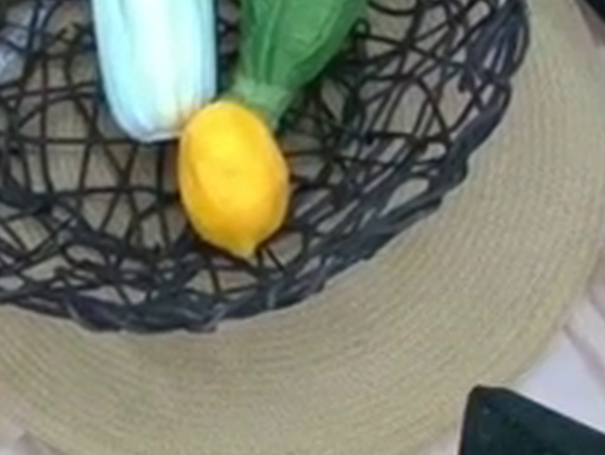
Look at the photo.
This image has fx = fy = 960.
The spot at (503, 81) is how far from the camera? Report lengths in inches. Return JSON.

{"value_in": 16.0}

Find how much deeper the spot at (296, 119) is than the spot at (500, 412) in this image. Report lengths in inches. Return JSON.

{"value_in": 15.8}

Could you estimate how far the spot at (408, 143) is from the camera? Report lengths in inches. Return JSON.

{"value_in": 18.6}

The spot at (603, 131) — depth? Report lengths in inches. Return JSON.

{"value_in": 20.5}

Work out how far the spot at (432, 270) is from the camera's viewpoint. Report lengths in inches. Return JSON.

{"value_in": 19.4}

Say whether the spot at (281, 400) is located less than 10 in from the camera that shot this. Return JSON.

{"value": false}

If you stretched a string from the spot at (500, 412) straight to the spot at (408, 143), how long would it be? Report lengths in inches. Return JSON.

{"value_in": 14.8}

